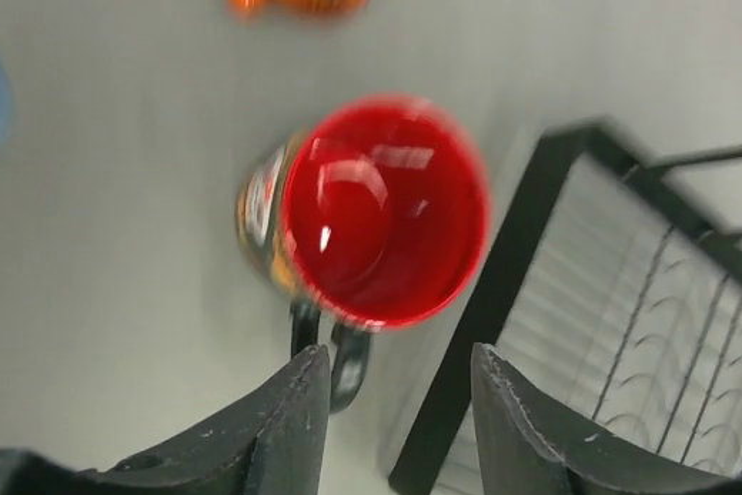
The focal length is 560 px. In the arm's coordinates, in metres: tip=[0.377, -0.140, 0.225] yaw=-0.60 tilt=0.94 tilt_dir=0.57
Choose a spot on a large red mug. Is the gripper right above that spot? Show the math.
Large red mug: at (364, 217)
Spot straight below the gripper: (240, 309)
Gap right in the image ≈ 0.062 m
Gap up in the image ≈ 0.052 m
Image right, in the arm's axes = (cos(yaw), sin(yaw)) = (cos(-0.60), sin(-0.60)) = (0.825, -0.565)
Image up, in the arm's axes = (-sin(yaw), cos(yaw)) = (0.565, 0.825)
Move = gap right × image right + gap up × image up = 0.062 × (0.825, -0.565) + 0.052 × (0.565, 0.825) = (0.081, 0.008) m
Goal = tip + move = (0.377, -0.140) + (0.081, 0.008) = (0.458, -0.132) m
Distance to move = √(0.081² + 0.008²) = 0.081 m
Lined up (within 0.02 m)? 0.081 ≥ 0.02, so no
